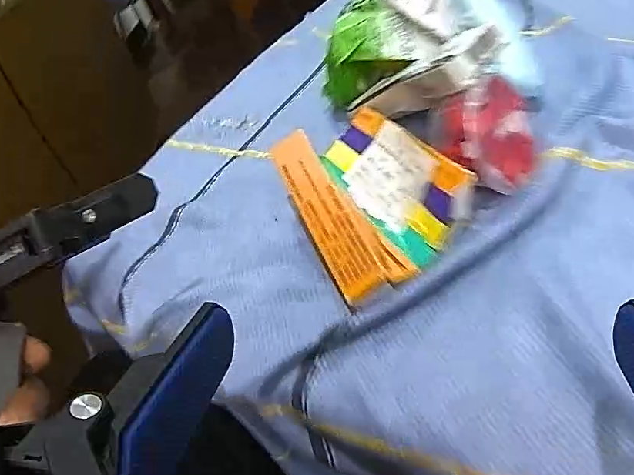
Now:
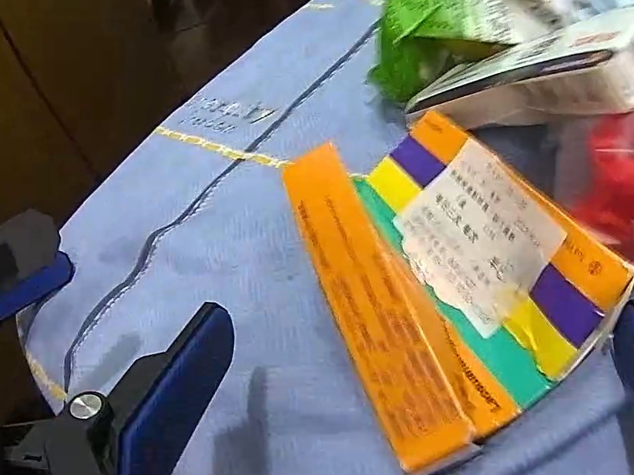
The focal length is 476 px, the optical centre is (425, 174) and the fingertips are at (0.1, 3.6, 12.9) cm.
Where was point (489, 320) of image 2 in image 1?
[399, 222]
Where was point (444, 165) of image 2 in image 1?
[372, 138]
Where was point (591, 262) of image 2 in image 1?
[451, 175]
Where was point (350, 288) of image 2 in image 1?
[316, 208]
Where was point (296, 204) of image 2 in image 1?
[281, 165]
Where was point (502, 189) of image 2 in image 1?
[405, 146]
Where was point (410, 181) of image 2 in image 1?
[353, 152]
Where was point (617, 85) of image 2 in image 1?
[454, 75]
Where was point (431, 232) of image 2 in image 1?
[365, 179]
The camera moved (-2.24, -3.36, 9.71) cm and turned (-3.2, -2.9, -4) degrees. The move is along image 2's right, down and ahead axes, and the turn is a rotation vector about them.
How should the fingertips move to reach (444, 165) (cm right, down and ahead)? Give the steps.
Same point in image 1: (372, 138)
Lens distortion: small
Without the rotation = (372, 138) rotated by (3.2, 2.9, 4) degrees = (400, 109)
Disparity in y = 109 − 165 = -56 px
Pixels from centre = 109 − 174 = -65 px
Depth = (focal length × move down − pixels from centre × move ahead) / disparity = (476 × (-3.36) − (-65) × 9.71) / (-56) = (-1599.36 − (-631.15)) / (-56) = -968.21 / (-56) = 17.3 cm
Right of the camera = (x − centre x) × depth / focal length = (444 − 425) × 17.3 / 476 = 0.7 cm
Down from the camera = (y − centre y) × depth / focal length = (165 − 174) × 17.3 / 476 = -0.3 cm
Offset = (right, down, depth) − fingertips = (0.7, -0.3, 17.3) − (0.1, 3.6, 12.9) = (0.6, -3.9, 4.4) cm
Would the fingertips close on that exact spot? no
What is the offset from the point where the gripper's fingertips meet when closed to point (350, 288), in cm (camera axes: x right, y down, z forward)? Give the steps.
Same point in image 1: (316, 208)
Lens distortion: small
Without the rotation = (316, 208) rotated by (3.2, 2.9, 4) degrees = (340, 174)
Disparity in y = 174 − 288 = -114 px
Pixels from centre = 174 − 174 = 0 px
Depth = (focal length × move down − pixels from centre × move ahead) / disparity = (476 × (-3.36) − 0 × 9.71) / (-114) = (-1599.36 − 0) / (-114) = -1599.36 / (-114) = 14.0 cm
Right of the camera ≈ -2.3 cm
Down from the camera ≈ 3.5 cm
Offset = (right, down, depth) − fingertips = (-2.3, 3.5, 14.0) − (0.1, 3.6, 12.9) = (-2.4, -0.1, 1.1) cm
Would the fingertips close on that exact spot? maybe
